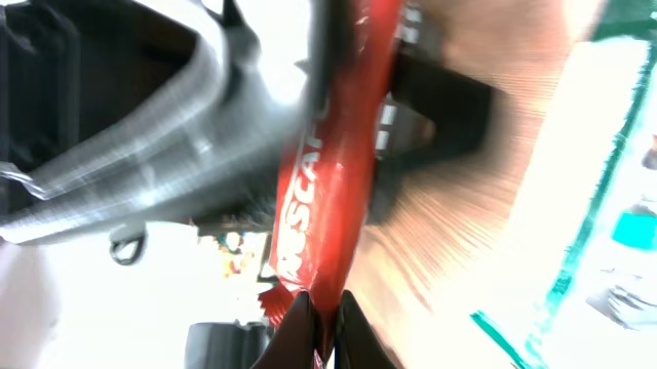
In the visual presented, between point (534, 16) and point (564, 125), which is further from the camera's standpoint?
point (534, 16)

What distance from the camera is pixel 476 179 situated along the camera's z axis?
0.361 m

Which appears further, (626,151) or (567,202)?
(567,202)

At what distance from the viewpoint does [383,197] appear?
1.665 feet

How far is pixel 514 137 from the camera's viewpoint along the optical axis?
0.322 m

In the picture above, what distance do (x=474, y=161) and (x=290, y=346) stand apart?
355 millimetres

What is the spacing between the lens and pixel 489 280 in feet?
1.056

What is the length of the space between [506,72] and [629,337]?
0.833ft

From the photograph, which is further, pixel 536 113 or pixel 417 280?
pixel 417 280

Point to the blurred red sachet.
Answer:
[334, 175]

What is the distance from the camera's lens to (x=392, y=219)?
0.507 m

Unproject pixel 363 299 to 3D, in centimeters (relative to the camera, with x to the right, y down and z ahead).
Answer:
(6.4, 19.4, 55.3)

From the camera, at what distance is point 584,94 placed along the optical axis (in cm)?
26.2

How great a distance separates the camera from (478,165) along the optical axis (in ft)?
1.183

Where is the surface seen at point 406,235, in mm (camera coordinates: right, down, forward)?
(114, 73, 469)

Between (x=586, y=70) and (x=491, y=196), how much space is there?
0.441ft

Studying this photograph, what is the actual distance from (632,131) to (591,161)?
0.030 metres

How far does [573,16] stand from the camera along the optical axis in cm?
28.7
